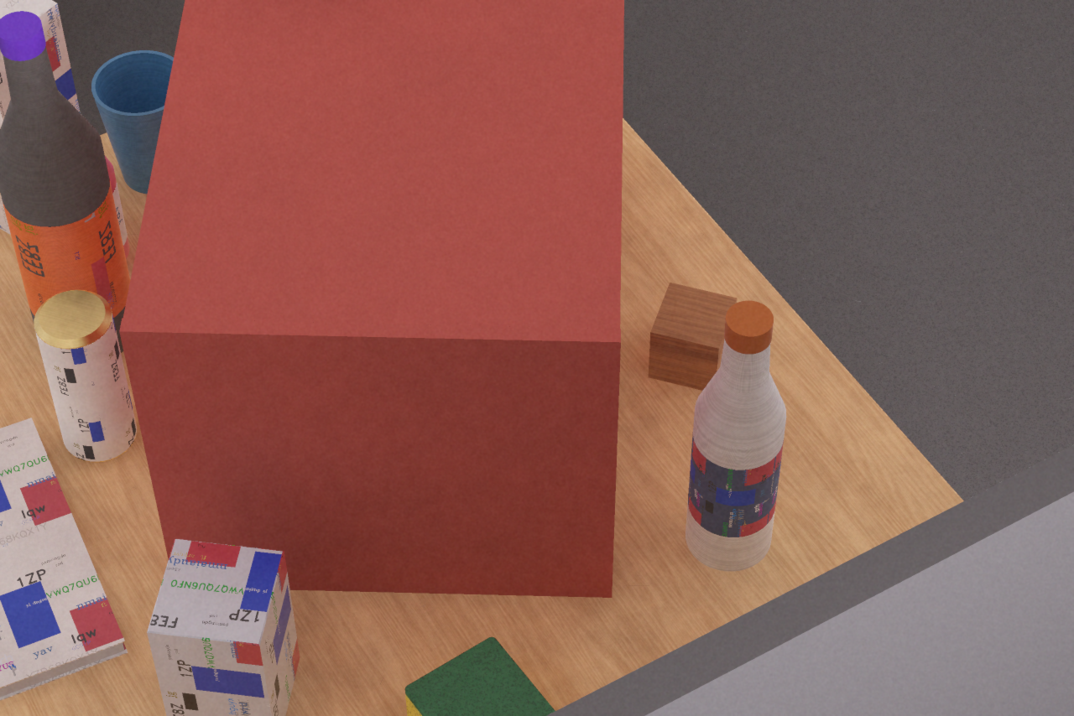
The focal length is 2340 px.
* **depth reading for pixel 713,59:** 3.2 m
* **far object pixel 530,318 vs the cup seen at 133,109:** the cup seen at 133,109
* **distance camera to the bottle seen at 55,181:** 1.6 m
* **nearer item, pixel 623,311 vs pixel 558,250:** pixel 558,250
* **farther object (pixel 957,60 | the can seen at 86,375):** pixel 957,60
